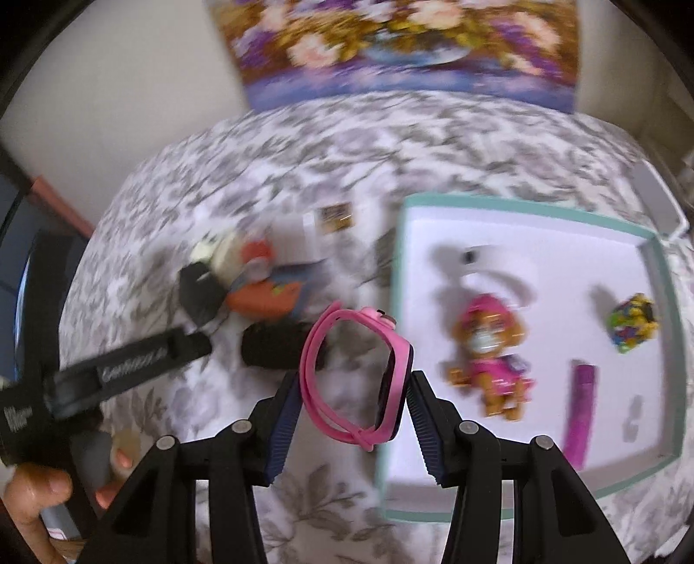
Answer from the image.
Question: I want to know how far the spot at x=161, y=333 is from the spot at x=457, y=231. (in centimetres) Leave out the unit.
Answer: 22.2

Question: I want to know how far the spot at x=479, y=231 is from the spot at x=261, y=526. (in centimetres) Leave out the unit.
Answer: 31.1

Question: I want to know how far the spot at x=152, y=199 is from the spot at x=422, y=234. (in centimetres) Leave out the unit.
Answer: 49.2

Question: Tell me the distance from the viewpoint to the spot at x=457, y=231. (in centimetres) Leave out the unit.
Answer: 20.9

